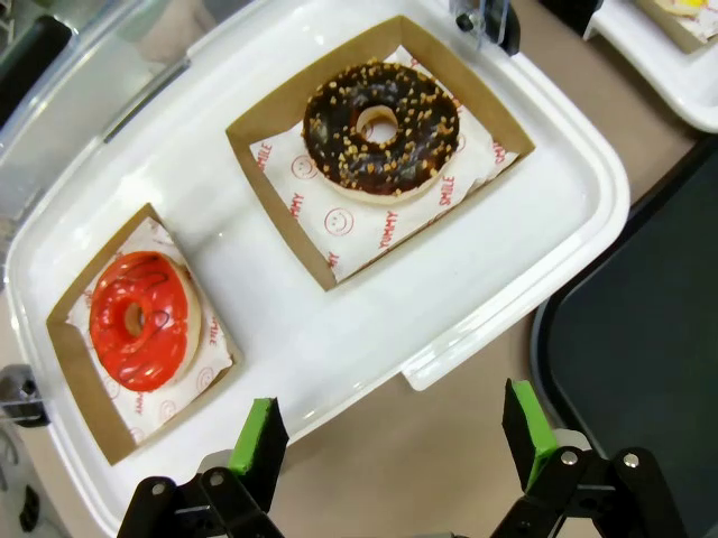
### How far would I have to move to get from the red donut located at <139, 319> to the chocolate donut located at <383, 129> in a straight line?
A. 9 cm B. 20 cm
B. 20 cm

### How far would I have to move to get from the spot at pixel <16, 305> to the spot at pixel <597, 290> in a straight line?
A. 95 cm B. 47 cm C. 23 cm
B. 47 cm

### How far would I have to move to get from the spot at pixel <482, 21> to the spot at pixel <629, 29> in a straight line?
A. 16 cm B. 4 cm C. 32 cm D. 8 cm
A. 16 cm

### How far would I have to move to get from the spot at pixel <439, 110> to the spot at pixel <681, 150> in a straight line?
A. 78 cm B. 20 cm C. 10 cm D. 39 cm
B. 20 cm

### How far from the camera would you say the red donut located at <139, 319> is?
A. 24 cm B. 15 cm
A. 24 cm

